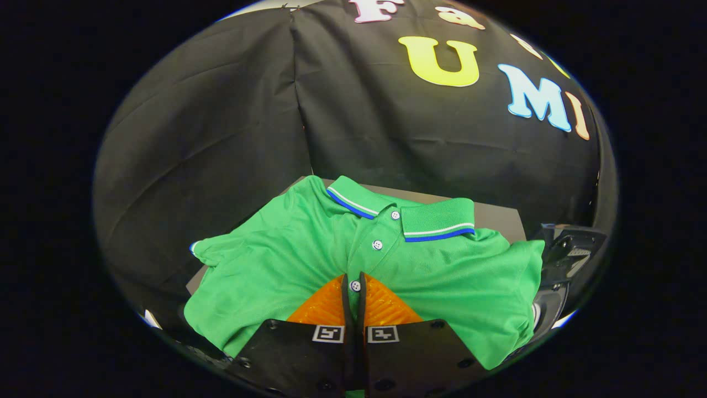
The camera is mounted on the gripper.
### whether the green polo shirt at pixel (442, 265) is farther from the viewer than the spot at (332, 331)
yes

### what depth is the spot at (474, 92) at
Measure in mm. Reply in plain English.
The spot at (474, 92) sits 465mm from the camera.

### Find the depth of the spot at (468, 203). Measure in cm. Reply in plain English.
Relative to the camera, the spot at (468, 203) sits at a depth of 19.0cm.

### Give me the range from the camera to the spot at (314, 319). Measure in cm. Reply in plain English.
Seen from the camera, the spot at (314, 319) lies at a depth of 7.7cm.

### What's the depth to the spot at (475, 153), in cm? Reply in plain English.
Relative to the camera, the spot at (475, 153) sits at a depth of 62.8cm.

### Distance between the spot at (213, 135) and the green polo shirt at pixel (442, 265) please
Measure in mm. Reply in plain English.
The direct distance between the spot at (213, 135) and the green polo shirt at pixel (442, 265) works out to 695mm.

